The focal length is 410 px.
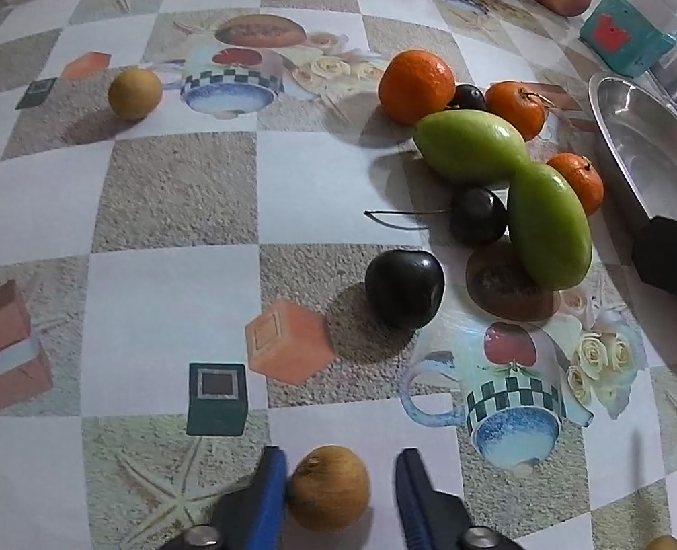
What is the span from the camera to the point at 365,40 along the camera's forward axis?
0.779 feet

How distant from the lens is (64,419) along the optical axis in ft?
0.376

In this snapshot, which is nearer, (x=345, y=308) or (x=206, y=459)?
(x=206, y=459)

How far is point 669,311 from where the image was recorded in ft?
0.671

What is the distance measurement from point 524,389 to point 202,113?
0.194m

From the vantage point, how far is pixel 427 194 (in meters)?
0.188

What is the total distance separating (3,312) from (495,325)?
0.668 ft

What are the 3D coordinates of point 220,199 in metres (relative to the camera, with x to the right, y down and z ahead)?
(-0.048, -0.032, 0.164)

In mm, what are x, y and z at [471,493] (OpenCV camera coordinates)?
(51, 79, 132)

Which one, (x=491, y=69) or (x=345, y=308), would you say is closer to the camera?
(x=345, y=308)

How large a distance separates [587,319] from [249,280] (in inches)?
6.38

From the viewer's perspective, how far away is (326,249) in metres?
0.164

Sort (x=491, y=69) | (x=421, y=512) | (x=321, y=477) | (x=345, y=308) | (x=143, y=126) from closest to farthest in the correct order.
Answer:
(x=421, y=512) < (x=321, y=477) < (x=345, y=308) < (x=143, y=126) < (x=491, y=69)

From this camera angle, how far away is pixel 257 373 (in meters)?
0.137

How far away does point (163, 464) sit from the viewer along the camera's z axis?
11.7 centimetres

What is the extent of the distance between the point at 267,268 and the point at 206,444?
6.8cm

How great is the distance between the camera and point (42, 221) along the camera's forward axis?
0.144 metres

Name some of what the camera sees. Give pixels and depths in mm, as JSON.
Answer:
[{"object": "small brown round fruit", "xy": [330, 489], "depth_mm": 102}]
